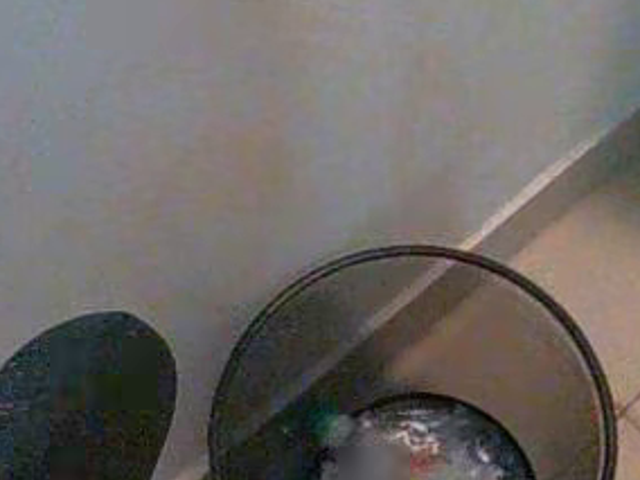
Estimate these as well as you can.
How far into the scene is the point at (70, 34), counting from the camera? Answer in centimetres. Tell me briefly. From the viewpoint of this photo, the point at (70, 34) is 38.9 cm away.
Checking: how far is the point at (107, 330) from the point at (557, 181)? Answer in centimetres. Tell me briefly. The real-world distance between the point at (107, 330) and the point at (557, 181) is approximately 82.7 cm.
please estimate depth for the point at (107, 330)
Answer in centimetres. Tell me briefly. The camera is separated from the point at (107, 330) by 9.6 cm.
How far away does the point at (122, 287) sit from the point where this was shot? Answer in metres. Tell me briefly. Looking through the camera, the point at (122, 287) is about 0.529 m away.
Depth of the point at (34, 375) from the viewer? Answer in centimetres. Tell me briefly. Along the camera's viewing axis, the point at (34, 375) is 8.5 cm out.
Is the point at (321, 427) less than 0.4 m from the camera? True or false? false
